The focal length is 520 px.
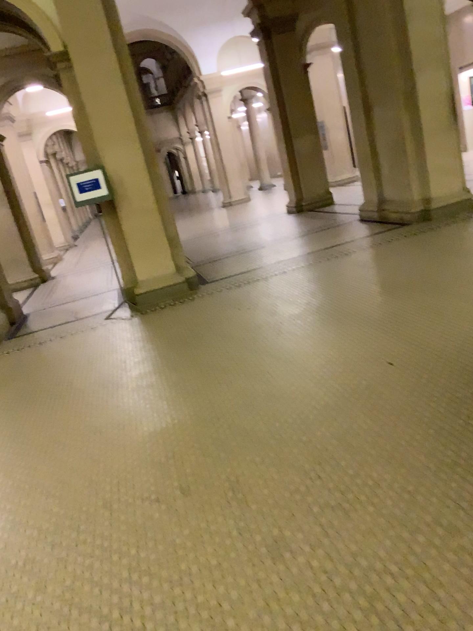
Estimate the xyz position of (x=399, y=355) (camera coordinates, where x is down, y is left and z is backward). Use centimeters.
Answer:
(31, -109, -349)

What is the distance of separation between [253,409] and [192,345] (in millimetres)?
1569

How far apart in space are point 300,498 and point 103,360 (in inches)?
120

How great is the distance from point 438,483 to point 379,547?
432mm

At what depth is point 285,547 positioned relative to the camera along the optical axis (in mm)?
2031

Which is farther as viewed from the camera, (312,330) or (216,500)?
(312,330)

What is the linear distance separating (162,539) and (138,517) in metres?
0.24

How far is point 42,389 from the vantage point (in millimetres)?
4516

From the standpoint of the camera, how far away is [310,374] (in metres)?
3.53

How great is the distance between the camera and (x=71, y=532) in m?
2.44

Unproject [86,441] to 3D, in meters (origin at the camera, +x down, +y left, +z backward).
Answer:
(0.85, 0.96, -3.36)

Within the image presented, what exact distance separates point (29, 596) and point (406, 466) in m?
1.67

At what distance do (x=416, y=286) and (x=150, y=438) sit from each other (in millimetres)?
2862

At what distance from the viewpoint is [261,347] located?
13.9 ft

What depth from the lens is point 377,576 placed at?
5.89ft

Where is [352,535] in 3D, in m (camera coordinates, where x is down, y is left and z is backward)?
(0.87, -0.45, -2.01)

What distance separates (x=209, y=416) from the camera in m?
3.28

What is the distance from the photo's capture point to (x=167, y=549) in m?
2.18

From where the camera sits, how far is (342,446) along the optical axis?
2.60m
